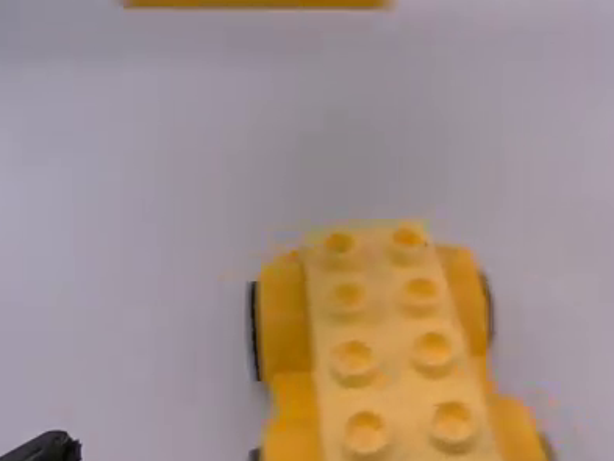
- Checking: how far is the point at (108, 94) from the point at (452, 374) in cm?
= 21.9
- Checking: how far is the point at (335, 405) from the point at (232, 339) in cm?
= 6.7
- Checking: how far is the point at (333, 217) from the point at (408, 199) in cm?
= 3.0
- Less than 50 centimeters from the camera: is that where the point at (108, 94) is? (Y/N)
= Y.
